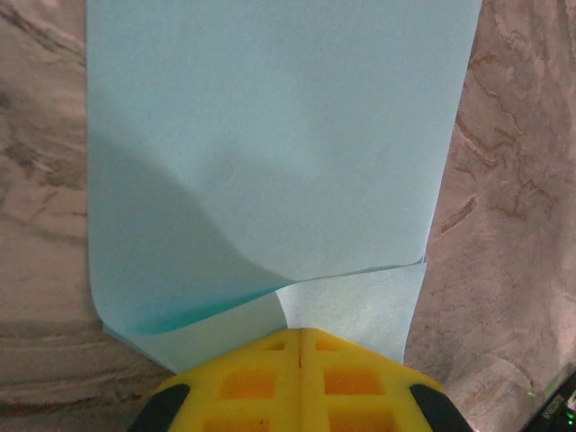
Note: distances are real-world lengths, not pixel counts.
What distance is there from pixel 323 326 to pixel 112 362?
0.054 metres

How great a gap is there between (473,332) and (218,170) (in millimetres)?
158

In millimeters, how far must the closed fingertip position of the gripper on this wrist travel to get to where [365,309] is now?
27

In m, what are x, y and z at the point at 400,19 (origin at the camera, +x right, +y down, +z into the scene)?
(0.027, -0.050, 0.088)

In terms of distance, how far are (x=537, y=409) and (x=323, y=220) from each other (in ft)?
1.127

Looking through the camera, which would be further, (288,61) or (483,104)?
(483,104)

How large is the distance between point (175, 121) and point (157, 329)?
0.040 m

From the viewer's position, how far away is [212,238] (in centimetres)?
7.2

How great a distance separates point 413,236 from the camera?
0.115 m

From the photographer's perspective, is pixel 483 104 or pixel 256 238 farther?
pixel 483 104

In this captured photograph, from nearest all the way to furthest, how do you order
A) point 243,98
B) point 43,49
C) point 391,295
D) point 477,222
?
point 43,49 < point 243,98 < point 391,295 < point 477,222

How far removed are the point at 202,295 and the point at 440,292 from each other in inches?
4.02

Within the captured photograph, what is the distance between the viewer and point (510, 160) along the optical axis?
0.490ft

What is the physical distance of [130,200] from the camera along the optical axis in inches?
2.37

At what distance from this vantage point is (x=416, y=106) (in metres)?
0.100

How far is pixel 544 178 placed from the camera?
0.592ft

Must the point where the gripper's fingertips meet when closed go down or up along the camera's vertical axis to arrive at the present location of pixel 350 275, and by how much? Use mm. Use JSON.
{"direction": "up", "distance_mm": 18}

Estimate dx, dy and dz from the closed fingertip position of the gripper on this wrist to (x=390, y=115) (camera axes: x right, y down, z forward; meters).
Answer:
(0.025, -0.062, 0.002)

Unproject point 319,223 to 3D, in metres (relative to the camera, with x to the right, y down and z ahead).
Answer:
(0.007, 0.002, 0.089)

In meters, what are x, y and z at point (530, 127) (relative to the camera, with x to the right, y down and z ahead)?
(0.105, -0.039, 0.154)

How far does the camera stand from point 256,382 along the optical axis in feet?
0.237

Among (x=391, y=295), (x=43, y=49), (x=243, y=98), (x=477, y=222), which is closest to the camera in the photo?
(x=43, y=49)

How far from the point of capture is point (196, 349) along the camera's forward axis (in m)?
0.074

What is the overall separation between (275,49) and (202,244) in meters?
0.041

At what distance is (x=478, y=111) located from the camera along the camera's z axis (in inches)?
4.86

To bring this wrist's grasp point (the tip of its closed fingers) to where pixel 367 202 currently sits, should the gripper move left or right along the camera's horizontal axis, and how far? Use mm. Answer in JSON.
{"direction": "right", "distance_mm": 19}

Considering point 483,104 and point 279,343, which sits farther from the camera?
point 483,104
